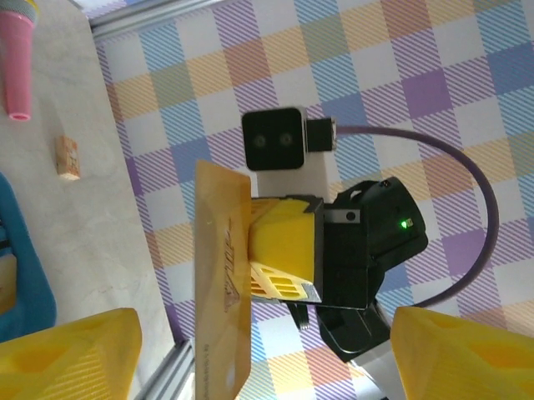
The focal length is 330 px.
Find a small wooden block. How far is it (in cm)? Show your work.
Location: (68, 162)
Edges: (65, 136), (69, 179)
Size in the image = √((69 - 65)² + (179 - 136)²) = 43 px
Real size ≈ 6.4 cm
Distance from the camera = focal length × real size / size in the image = 330 × 6.4 / 43 = 49.1 cm
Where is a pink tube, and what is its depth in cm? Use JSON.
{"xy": [15, 27], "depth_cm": 40.8}
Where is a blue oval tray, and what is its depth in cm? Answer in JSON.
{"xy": [34, 312], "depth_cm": 33.4}
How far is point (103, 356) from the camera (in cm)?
7.3
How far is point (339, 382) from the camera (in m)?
0.740
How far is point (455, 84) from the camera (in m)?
0.689
